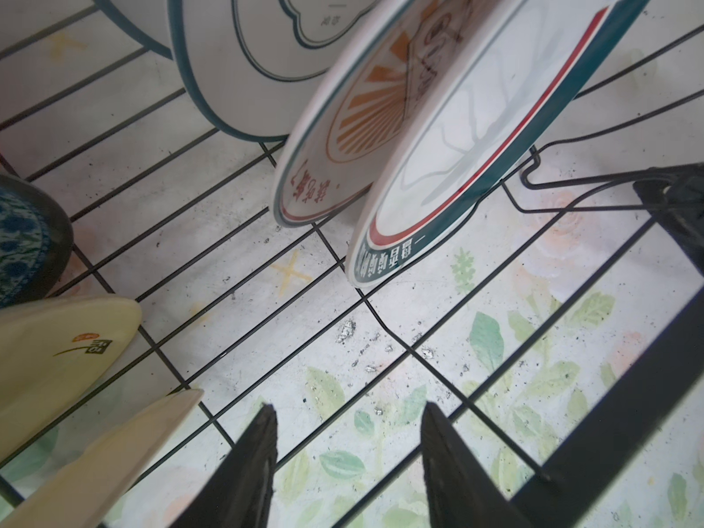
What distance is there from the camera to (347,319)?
0.728 feet

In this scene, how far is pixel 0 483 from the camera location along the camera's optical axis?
17.7cm

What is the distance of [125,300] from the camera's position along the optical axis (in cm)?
14.7

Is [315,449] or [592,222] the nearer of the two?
[315,449]

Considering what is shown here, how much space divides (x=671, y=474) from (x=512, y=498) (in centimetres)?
19.4

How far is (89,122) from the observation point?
0.175 meters

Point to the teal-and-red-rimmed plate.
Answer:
(463, 150)

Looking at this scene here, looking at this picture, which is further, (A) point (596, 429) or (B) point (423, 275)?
(A) point (596, 429)

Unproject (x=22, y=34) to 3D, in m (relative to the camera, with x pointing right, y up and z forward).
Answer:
(-0.190, 0.124, 0.165)

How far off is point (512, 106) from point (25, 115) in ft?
0.896

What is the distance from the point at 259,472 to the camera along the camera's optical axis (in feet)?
0.236

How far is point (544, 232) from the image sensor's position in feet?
0.854

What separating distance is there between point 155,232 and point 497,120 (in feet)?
0.688

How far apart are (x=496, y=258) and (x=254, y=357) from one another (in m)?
0.205

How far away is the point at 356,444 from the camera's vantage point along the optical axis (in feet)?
0.753

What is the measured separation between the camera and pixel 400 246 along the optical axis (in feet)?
0.562

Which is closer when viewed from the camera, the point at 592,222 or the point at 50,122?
the point at 50,122

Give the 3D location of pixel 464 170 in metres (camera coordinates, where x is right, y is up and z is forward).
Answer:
(0.067, 0.052, 0.175)
